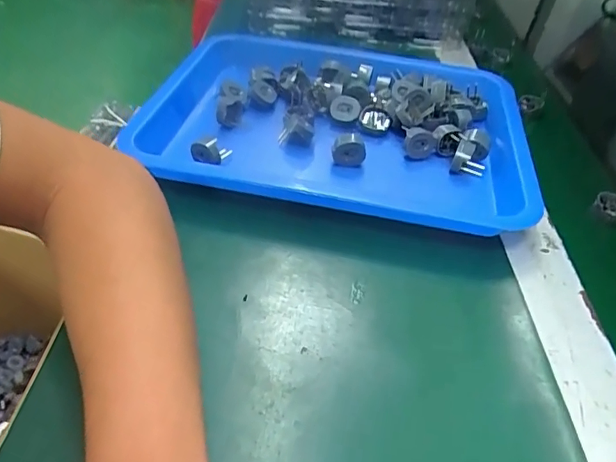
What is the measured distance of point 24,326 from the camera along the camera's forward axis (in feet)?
3.385

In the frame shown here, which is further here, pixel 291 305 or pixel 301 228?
pixel 301 228

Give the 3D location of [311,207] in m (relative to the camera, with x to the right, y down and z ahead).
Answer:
(0.003, -0.019, 0.395)

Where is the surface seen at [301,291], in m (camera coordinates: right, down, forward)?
(-0.004, 0.040, 0.329)

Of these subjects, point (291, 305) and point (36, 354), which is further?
point (36, 354)

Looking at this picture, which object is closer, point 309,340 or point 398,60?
point 309,340

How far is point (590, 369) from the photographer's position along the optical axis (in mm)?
303

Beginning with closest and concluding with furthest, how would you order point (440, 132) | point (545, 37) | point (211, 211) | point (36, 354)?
point (211, 211) < point (440, 132) < point (36, 354) < point (545, 37)

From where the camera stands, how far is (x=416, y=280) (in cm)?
34.6

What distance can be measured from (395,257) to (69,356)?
22.2cm

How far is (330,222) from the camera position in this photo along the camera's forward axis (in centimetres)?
38.8

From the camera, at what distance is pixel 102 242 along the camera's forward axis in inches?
10.51

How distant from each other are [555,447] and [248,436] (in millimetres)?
158

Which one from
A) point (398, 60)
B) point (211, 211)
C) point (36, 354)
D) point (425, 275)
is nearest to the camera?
point (425, 275)

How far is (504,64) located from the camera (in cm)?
66.8

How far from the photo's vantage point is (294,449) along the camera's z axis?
0.252 meters

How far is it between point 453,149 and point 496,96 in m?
0.101

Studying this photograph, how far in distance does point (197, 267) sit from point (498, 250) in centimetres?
22.4

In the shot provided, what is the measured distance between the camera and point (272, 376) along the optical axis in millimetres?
281

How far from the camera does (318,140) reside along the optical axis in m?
0.450

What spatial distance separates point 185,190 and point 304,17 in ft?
1.289

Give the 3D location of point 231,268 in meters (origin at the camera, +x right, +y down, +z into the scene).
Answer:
(-0.053, 0.026, 0.339)

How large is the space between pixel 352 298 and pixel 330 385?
0.066 metres
